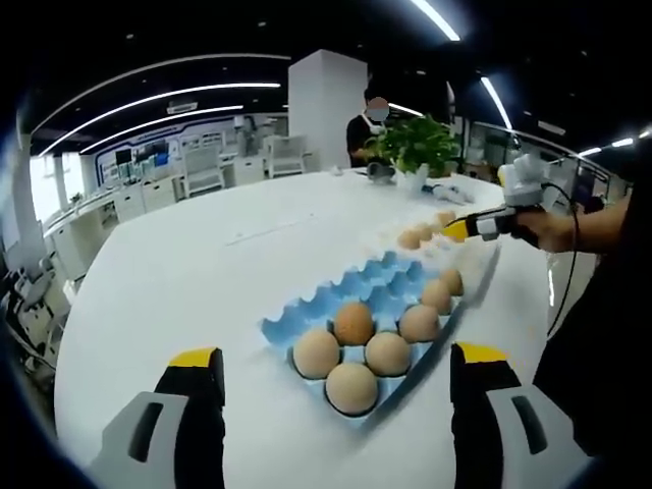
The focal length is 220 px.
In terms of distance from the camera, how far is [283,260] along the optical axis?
383 millimetres

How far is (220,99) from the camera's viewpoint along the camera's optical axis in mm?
4558

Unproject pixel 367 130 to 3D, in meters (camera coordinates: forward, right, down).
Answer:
(1.464, 0.258, -0.889)

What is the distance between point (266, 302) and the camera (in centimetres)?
28.5

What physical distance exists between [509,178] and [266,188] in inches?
34.22

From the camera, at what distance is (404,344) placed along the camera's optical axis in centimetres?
16.9

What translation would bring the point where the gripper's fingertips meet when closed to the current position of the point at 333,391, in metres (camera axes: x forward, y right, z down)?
(0.013, 0.003, 0.058)

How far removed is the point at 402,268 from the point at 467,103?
5968 mm

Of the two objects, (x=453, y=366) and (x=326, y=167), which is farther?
(x=326, y=167)

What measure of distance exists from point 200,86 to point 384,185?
16.815 feet

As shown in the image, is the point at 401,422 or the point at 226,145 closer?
the point at 401,422

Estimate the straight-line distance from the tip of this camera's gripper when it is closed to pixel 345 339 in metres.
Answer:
0.078

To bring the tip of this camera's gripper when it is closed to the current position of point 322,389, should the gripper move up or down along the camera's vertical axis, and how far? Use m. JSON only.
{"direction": "down", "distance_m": 0.063}

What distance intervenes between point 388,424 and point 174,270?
0.429m

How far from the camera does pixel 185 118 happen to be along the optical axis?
4454 mm

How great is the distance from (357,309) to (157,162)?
3.631 metres

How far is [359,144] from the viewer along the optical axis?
1.475 metres

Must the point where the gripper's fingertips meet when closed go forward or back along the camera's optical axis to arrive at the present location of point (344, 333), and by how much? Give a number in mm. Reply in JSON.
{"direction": "forward", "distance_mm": 68}

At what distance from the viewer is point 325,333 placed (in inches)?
7.28

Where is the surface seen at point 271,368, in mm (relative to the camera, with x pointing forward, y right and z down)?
(195, -65, 126)

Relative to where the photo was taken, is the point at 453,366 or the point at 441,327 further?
the point at 441,327

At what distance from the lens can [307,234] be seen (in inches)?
18.76

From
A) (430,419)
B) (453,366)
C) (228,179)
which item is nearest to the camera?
(453,366)

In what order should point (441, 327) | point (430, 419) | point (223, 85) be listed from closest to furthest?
point (430, 419) → point (441, 327) → point (223, 85)

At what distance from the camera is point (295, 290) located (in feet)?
1.015

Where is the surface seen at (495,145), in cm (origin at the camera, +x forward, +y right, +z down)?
(437.2, 465.5, -294.3)

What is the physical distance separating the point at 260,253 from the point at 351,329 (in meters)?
0.271
